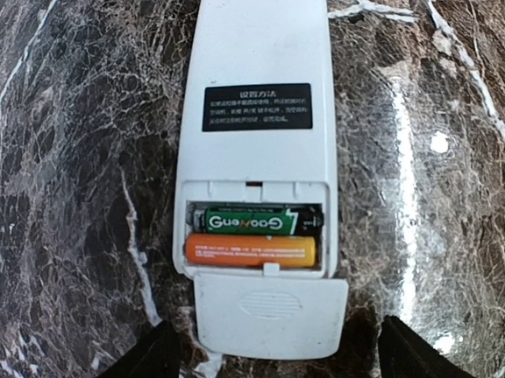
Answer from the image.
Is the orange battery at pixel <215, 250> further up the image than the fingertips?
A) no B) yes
B) yes
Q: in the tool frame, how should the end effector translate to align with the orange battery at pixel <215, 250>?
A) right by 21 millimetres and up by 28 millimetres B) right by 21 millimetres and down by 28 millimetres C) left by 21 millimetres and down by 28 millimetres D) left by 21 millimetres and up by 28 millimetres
D) left by 21 millimetres and up by 28 millimetres
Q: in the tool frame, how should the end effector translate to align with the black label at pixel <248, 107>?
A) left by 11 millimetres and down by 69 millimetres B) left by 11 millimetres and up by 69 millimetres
B) left by 11 millimetres and up by 69 millimetres
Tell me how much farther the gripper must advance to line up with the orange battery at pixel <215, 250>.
13 millimetres
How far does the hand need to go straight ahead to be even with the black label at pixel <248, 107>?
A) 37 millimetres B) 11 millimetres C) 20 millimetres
A) 37 millimetres
